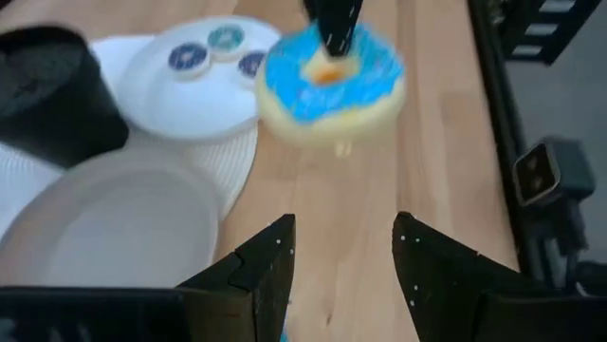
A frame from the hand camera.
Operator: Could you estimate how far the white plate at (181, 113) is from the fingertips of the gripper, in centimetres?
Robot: Approx. 28.8cm.
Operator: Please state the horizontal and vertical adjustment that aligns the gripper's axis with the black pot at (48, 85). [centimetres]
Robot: Left 22.8cm; up 3.8cm.
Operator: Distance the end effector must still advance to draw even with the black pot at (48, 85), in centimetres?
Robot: Approx. 16.9cm.
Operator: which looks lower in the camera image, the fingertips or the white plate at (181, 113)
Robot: The fingertips.
